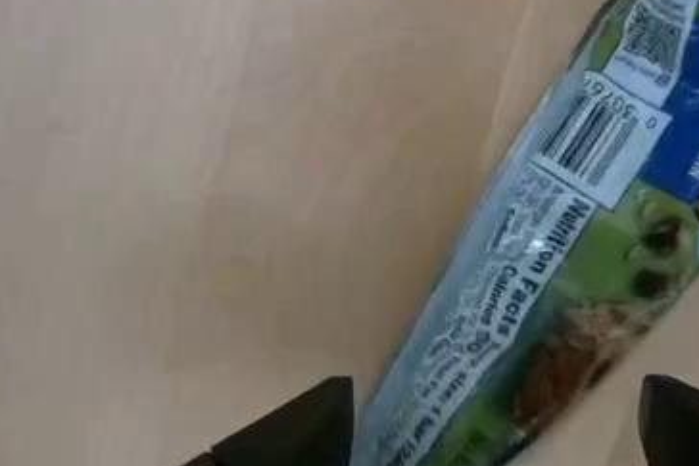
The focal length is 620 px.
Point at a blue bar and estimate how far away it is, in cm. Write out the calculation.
Location: (588, 273)
Opposite edges: (487, 187), (683, 295)
Span in pixels = √((683 - 487)² + (295 - 187)²) = 224 px
Actual span ≈ 3.9 cm
Distance = focal length × actual span / span in pixels = 620 × 3.9 / 224 = 10.8 cm
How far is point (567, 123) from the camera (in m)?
0.108
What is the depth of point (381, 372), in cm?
12.5
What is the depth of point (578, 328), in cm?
10.5
